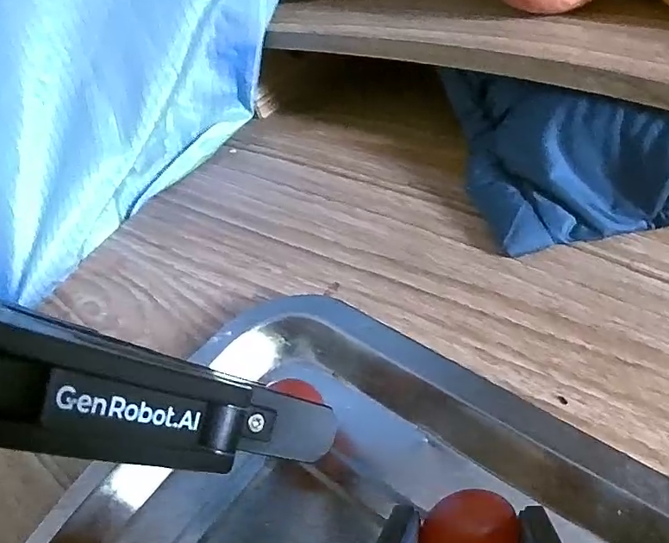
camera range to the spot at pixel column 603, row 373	0.196 metres
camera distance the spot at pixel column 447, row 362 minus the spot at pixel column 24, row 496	-0.046 metres
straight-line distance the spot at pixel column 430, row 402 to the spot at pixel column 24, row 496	0.185 metres
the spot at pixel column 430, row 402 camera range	0.200 metres
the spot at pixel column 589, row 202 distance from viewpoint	0.234 metres
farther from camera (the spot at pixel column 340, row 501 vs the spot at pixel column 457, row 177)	the spot at pixel column 457, row 177
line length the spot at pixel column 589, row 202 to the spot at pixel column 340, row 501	0.144 metres
